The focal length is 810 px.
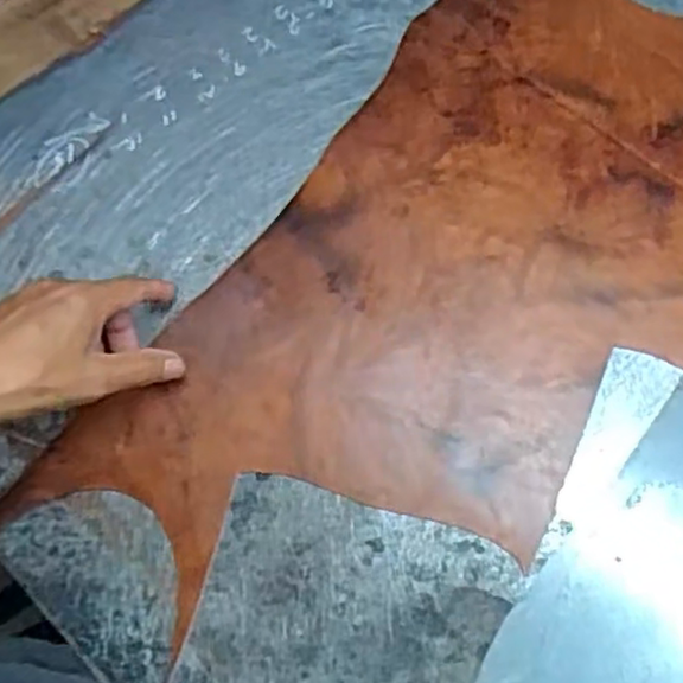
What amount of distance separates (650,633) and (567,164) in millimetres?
314

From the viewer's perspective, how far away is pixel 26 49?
661mm

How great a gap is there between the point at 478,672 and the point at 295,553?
0.124 meters

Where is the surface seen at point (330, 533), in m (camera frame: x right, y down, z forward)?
(-0.005, 0.113, 0.495)

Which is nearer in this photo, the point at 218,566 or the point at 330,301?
the point at 218,566

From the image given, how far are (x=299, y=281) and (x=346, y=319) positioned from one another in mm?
42

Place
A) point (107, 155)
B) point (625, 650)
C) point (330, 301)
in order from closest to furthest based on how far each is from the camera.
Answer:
point (625, 650)
point (330, 301)
point (107, 155)

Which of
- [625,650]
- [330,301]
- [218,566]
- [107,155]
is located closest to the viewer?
[625,650]

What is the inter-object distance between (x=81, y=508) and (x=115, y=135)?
0.872 feet

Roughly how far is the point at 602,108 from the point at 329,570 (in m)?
0.374

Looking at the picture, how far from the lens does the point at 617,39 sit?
0.590 metres

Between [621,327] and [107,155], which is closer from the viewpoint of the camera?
[621,327]

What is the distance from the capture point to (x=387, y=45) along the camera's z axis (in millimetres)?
620

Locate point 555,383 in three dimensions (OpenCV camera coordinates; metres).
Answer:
(0.137, 0.027, 0.507)

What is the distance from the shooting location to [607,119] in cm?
56.7

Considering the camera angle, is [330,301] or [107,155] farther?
[107,155]

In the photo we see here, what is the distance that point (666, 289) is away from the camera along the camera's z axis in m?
0.517

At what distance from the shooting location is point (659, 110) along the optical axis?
56.5 centimetres

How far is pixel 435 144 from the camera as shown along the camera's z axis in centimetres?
58.0

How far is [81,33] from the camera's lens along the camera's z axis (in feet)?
2.189

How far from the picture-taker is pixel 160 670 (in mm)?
477

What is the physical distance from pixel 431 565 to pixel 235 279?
0.736 ft

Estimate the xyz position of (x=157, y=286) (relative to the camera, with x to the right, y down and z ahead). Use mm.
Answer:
(-113, -35, 535)
